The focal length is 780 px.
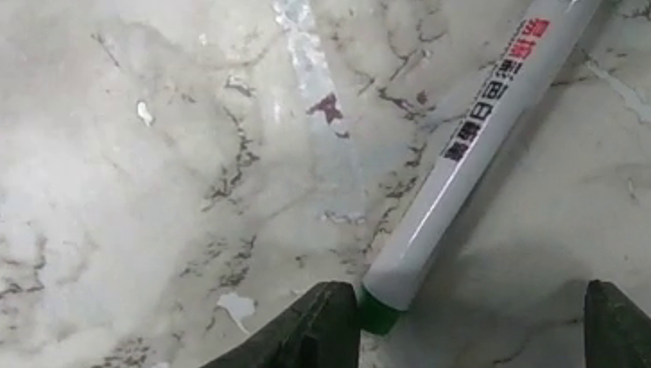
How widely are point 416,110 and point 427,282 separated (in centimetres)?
3.5

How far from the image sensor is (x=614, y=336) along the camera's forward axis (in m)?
0.11

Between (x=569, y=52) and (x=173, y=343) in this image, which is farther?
(x=173, y=343)

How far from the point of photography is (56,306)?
184 mm

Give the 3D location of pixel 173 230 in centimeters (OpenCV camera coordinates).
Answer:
(-3.0, 1.0, 17.2)

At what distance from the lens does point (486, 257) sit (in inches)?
5.95

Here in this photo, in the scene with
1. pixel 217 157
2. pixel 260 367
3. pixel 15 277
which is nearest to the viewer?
pixel 260 367

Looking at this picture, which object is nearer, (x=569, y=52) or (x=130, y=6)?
(x=569, y=52)

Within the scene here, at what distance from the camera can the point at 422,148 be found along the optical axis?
0.15m

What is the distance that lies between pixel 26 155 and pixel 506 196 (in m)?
0.10

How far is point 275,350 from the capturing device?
11.0 cm

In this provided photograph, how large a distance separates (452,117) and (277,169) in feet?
0.12

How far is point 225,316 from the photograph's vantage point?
172mm

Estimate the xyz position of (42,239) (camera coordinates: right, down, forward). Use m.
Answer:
(-0.059, 0.012, 0.182)

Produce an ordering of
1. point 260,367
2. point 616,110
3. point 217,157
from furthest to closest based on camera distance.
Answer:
point 217,157
point 616,110
point 260,367

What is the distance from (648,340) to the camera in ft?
0.34

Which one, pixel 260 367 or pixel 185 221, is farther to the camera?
pixel 185 221

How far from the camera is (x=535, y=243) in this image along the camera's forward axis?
14.7cm

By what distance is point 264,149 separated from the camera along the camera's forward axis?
162 mm

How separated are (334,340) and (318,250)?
1.48 inches

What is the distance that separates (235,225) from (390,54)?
0.05 m

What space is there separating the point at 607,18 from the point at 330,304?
2.80 inches

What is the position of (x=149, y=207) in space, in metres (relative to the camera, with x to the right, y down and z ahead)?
(-0.035, 0.005, 0.173)
